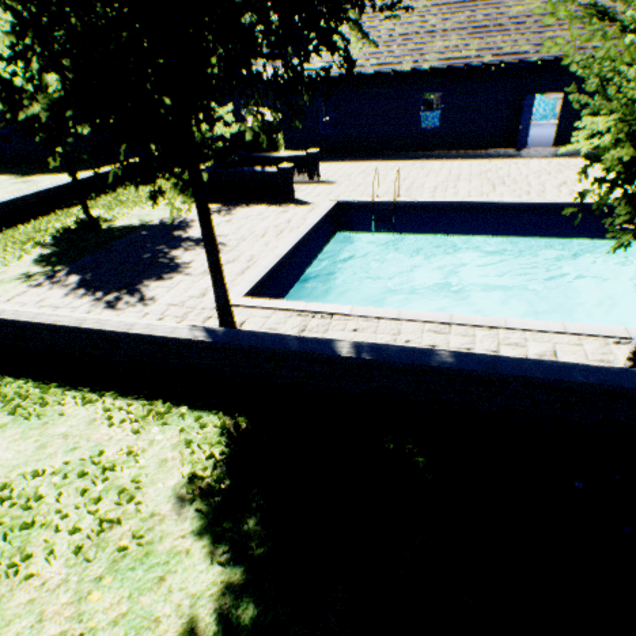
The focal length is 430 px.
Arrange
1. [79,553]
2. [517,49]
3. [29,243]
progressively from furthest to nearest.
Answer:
[517,49] → [29,243] → [79,553]

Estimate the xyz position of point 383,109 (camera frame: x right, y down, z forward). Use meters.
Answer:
(3.20, -10.04, 22.22)

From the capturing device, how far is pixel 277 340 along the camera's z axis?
17.6ft

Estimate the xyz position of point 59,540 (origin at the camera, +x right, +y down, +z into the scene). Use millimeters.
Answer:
(-2456, 2113, 3926)

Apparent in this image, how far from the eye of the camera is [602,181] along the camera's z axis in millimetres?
4832

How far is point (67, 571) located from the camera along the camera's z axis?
3.64 m

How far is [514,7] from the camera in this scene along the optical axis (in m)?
20.9

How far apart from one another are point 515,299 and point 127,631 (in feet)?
39.3

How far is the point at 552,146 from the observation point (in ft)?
68.5

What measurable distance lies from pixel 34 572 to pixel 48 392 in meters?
3.02

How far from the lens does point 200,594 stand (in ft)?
11.1

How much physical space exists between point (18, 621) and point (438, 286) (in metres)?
12.8

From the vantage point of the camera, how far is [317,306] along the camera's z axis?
25.8 feet

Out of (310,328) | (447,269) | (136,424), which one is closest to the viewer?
(136,424)

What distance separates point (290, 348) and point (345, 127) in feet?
67.2

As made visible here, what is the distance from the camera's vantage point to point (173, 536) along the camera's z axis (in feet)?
12.8

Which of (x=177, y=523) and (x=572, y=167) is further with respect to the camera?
(x=572, y=167)

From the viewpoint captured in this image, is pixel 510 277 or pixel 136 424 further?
pixel 510 277

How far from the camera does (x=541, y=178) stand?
15755 millimetres

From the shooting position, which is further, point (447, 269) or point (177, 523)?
point (447, 269)

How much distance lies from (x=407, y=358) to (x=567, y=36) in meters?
21.4

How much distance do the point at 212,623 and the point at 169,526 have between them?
1.07 m

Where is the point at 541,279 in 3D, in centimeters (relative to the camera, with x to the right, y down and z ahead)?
(674, -111, 1334)
